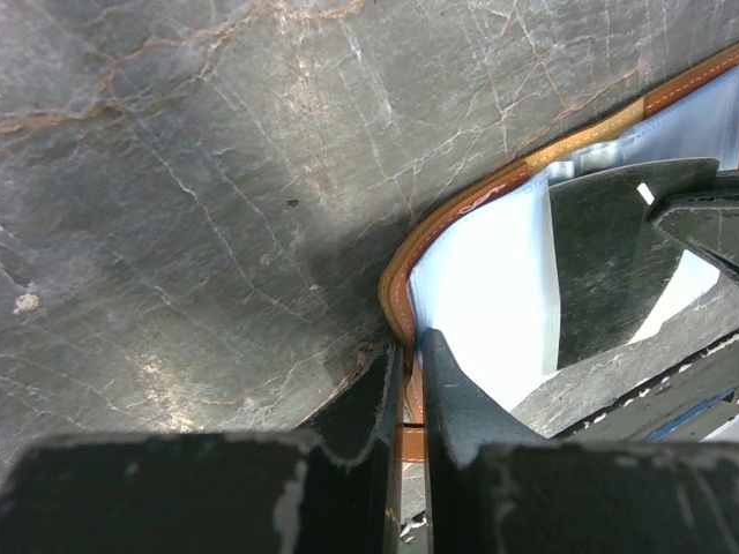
Prompt: Tell me if the spot at pixel (x=207, y=402) is beyond 9 inches from the camera.
Response: No

Prompt: Estimate the distance between the camera and the spot at pixel (x=597, y=157). (Unit: inches) Just the number.
Response: 5.6

Prompt: What's the camera depth reading for the spot at pixel (x=187, y=35) in inches? Just the number.
Response: 3.5

Prompt: What's the distance from my viewpoint to the spot at pixel (x=270, y=232) in inches? Just the number.
Response: 4.5

Prompt: In terms of distance from the camera, does the spot at pixel (x=275, y=358) exceed the spot at pixel (x=143, y=230)?
Response: Yes

Prompt: camera to the spot at pixel (x=639, y=239) distance pls
(Unit: inches) Just the number.
Response: 6.3

Prompt: What's the distance between the spot at pixel (x=143, y=230) and the spot at pixel (x=639, y=239) in inches? Just the number.
Response: 5.8

